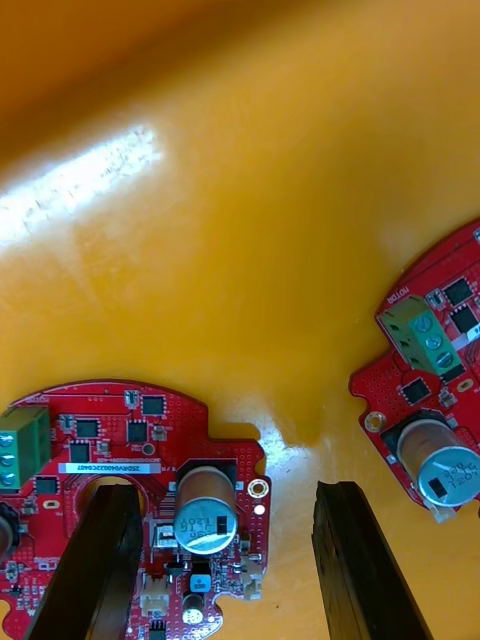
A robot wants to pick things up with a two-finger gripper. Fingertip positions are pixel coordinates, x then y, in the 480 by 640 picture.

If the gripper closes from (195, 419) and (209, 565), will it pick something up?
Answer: Yes

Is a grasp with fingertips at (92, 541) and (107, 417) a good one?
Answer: No

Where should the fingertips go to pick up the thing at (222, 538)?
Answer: [[137, 496], [274, 492]]

